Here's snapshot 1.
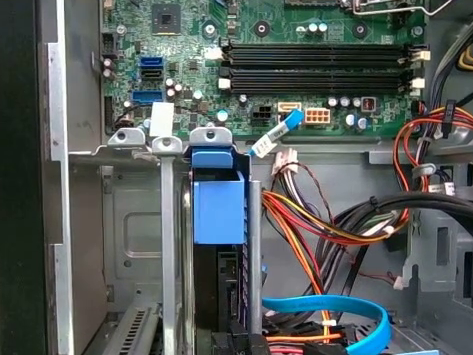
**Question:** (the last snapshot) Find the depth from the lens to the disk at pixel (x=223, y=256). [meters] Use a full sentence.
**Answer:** The depth at the disk at pixel (x=223, y=256) is 0.168 m.

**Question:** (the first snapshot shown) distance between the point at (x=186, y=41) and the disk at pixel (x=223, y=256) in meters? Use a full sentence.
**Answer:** Between the point at (x=186, y=41) and the disk at pixel (x=223, y=256), the distance is 0.193 m.

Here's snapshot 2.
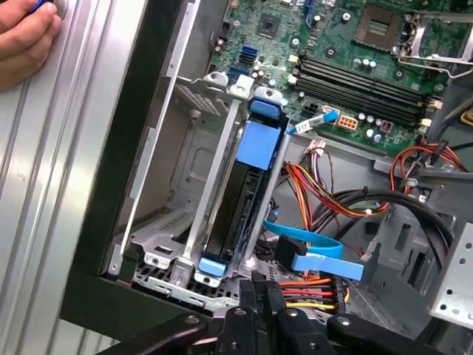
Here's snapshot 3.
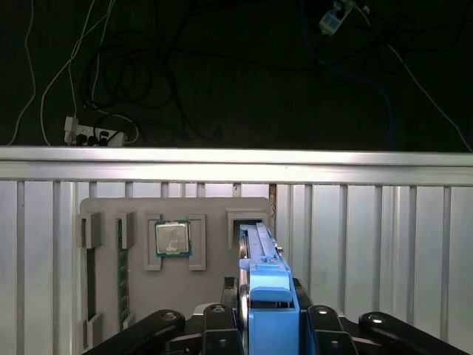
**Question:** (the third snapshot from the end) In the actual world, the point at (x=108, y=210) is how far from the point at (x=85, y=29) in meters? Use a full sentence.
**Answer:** The straight-line distance between the point at (x=108, y=210) and the point at (x=85, y=29) is 0.133 m.

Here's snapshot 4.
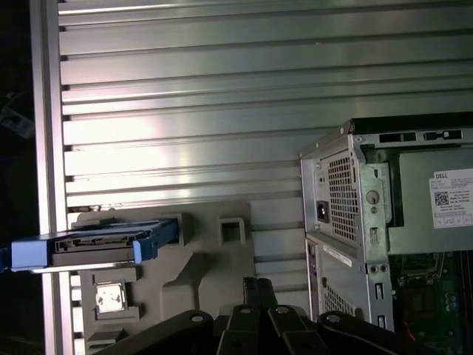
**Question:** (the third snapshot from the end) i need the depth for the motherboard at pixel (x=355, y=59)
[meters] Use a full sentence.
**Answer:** The motherboard at pixel (x=355, y=59) is at a depth of 0.308 m.

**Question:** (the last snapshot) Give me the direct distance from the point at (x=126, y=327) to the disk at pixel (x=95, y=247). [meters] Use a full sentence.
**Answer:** The disk at pixel (x=95, y=247) lies at a distance from the point at (x=126, y=327) of about 0.193 m.

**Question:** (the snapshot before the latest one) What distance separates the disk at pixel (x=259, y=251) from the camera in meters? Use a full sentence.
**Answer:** The depth of the disk at pixel (x=259, y=251) is 0.162 m.

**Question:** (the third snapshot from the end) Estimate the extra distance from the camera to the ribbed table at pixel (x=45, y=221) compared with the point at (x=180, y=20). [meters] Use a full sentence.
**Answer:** Along the optical axis, the ribbed table at pixel (x=45, y=221) is offset behind the point at (x=180, y=20) by 0.196 m.

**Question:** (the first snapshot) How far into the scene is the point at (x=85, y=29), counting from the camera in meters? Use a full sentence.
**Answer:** The picture puts the point at (x=85, y=29) at a depth of 0.263 m.

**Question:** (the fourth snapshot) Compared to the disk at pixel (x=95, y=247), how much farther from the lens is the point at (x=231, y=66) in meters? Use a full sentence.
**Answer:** The range offset of the point at (x=231, y=66) beyond the disk at pixel (x=95, y=247) is 0.165 m.

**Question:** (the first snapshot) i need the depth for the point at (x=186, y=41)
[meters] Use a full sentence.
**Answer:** The camera's distance to the point at (x=186, y=41) comes out to 0.301 m.

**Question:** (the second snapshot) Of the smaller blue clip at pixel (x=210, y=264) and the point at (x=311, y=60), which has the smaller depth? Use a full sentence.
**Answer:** Checking the smaller blue clip at pixel (x=210, y=264) against the point at (x=311, y=60), the one with less depth is the smaller blue clip at pixel (x=210, y=264).

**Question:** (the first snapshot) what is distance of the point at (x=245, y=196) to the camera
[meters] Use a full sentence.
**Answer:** Judging by eye, the point at (x=245, y=196) is 0.173 m from the camera.

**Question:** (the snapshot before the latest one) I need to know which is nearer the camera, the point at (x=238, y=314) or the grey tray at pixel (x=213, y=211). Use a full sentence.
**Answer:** Between the point at (x=238, y=314) and the grey tray at pixel (x=213, y=211), the lens is nearest to the point at (x=238, y=314).

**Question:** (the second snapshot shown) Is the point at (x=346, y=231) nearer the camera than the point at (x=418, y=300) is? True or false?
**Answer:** false

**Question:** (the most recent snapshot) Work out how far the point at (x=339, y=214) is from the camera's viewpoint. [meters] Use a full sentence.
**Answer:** The point at (x=339, y=214) is at a depth of 0.287 m.

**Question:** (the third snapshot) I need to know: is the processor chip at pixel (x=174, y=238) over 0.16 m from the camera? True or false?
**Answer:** true

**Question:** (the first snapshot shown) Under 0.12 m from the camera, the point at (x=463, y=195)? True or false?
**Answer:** false

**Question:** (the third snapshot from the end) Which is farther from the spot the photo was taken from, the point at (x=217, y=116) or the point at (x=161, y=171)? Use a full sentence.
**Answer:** Between the point at (x=217, y=116) and the point at (x=161, y=171), the more distant from the lens is the point at (x=217, y=116).

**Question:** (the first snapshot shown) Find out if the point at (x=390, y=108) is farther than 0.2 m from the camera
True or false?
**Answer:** true

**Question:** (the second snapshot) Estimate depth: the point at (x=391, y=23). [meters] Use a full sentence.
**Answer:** The point at (x=391, y=23) lies at roughly 0.302 m from the camera.

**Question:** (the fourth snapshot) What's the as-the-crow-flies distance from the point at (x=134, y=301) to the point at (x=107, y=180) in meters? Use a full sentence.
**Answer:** The direct distance between the point at (x=134, y=301) and the point at (x=107, y=180) works out to 0.156 m.

